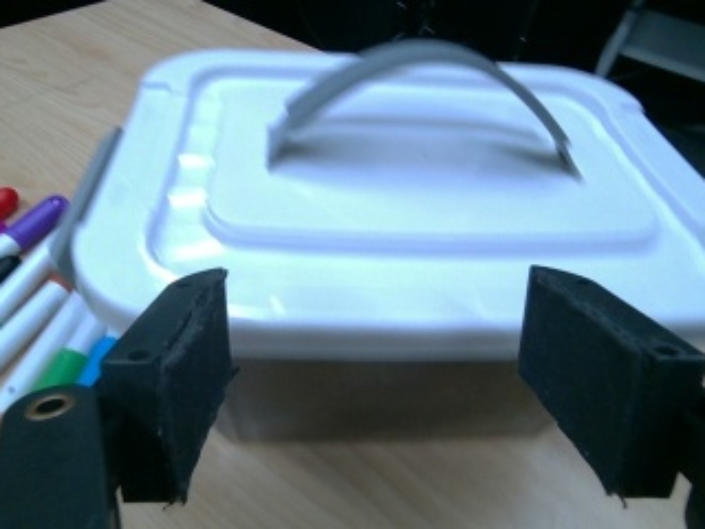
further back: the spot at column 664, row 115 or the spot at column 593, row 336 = the spot at column 664, row 115
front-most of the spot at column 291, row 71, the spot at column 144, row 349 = the spot at column 144, row 349
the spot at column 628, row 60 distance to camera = 1870 mm
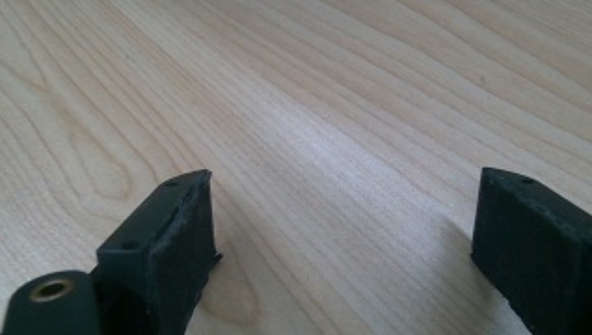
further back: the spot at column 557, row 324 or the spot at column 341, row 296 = the spot at column 341, row 296
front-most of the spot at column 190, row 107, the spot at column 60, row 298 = the spot at column 60, row 298
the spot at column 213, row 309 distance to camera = 99 mm
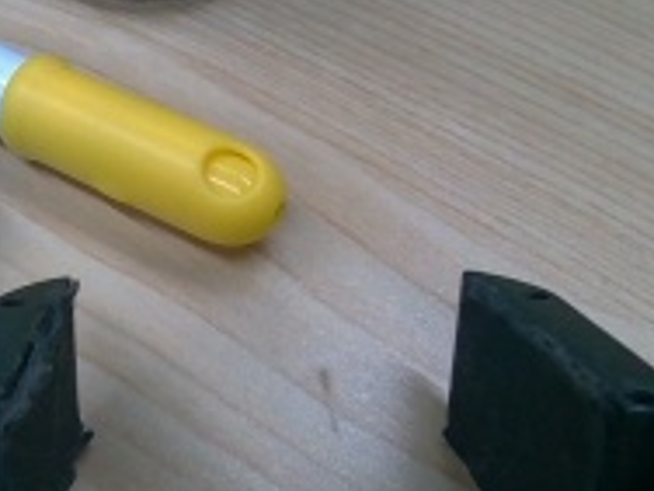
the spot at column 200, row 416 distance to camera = 107 mm
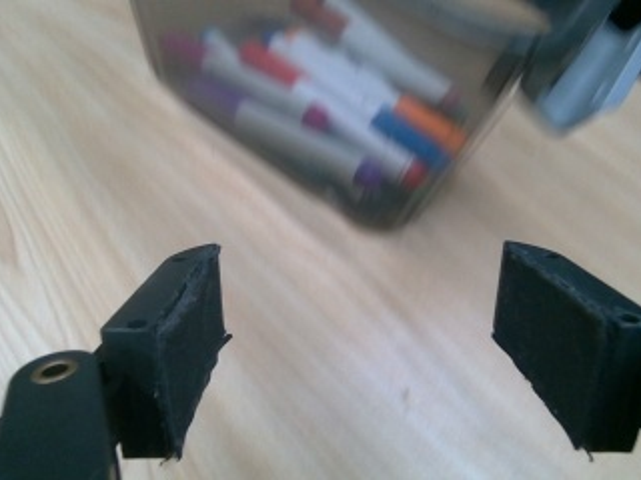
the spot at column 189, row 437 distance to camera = 170 mm
